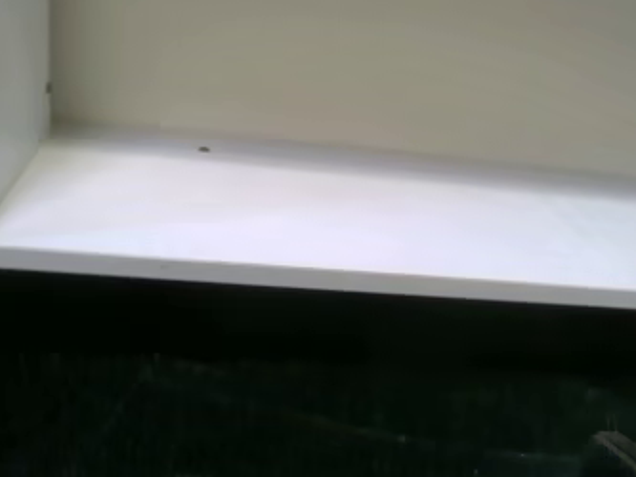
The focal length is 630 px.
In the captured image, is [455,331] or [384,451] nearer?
[384,451]

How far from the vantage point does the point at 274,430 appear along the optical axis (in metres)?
0.342

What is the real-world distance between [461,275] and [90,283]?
26.4 cm

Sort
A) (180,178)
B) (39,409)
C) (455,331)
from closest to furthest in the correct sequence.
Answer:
(39,409)
(180,178)
(455,331)

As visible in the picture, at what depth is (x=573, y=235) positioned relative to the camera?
41.7 centimetres

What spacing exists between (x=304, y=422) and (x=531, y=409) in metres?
0.145

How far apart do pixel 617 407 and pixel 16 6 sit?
43.5cm

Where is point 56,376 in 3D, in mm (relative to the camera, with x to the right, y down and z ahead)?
(-151, 80, 351)

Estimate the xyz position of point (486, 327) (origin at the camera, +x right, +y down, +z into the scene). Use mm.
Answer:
(124, 66, 473)

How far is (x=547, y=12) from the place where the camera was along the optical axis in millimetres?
474

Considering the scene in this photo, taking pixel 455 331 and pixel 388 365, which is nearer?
pixel 388 365

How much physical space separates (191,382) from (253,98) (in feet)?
0.727

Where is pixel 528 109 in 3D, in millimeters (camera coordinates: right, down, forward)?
(166, -102, 509)

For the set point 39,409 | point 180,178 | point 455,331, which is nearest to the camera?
point 39,409

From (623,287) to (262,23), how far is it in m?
0.293

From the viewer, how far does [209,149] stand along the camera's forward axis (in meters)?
0.456

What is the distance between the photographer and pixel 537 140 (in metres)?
0.522

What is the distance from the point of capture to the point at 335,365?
0.403m

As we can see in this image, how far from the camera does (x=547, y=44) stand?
486 millimetres

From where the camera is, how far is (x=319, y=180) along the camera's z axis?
0.436m

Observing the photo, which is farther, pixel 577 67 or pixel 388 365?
pixel 577 67

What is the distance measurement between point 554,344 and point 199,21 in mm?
347

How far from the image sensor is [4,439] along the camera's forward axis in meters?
0.304
